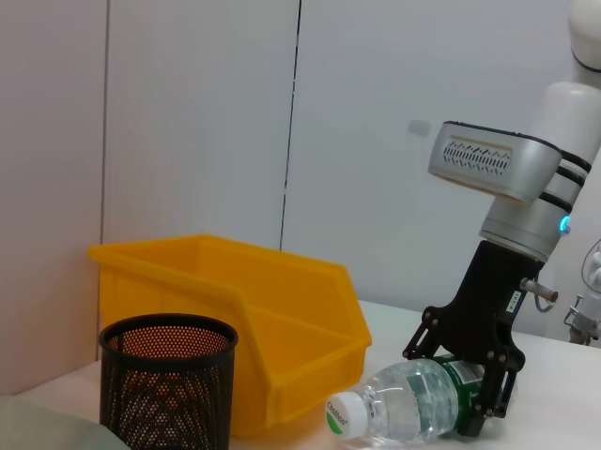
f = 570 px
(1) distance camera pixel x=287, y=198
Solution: about 86.9 cm
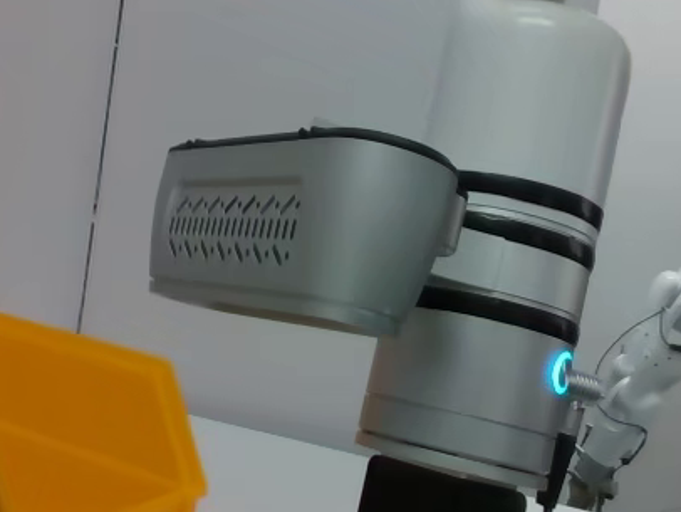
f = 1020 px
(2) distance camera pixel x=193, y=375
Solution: about 88.5 cm
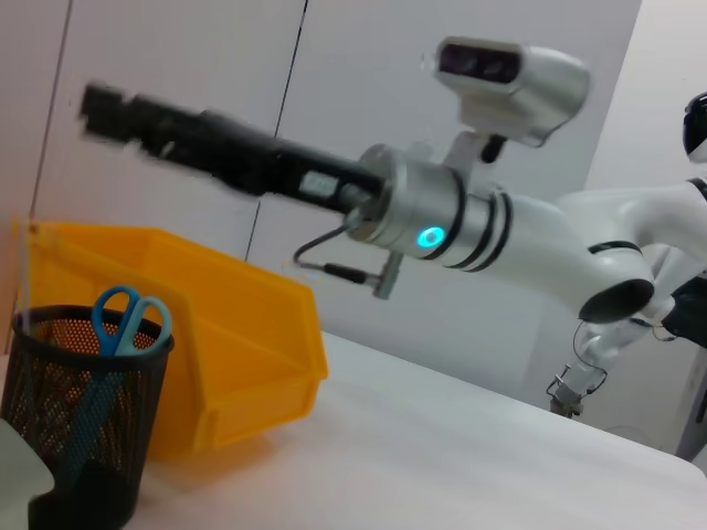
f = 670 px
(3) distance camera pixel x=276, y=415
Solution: about 47.0 cm
